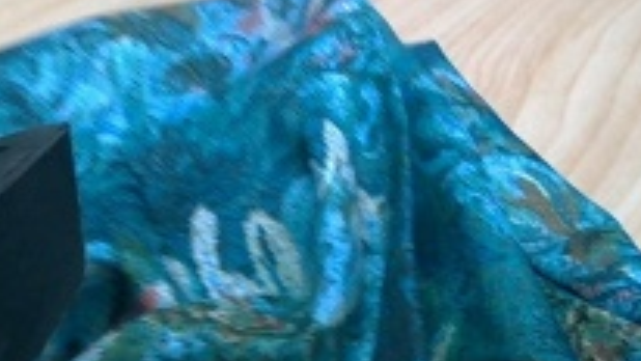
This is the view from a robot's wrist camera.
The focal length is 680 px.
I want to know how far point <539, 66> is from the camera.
28.2 centimeters
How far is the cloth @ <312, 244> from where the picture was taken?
14.1 centimeters
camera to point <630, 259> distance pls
12.4 centimeters
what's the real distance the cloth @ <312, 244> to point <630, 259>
6.0 centimeters
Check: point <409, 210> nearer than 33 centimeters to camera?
yes
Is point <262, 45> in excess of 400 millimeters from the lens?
no
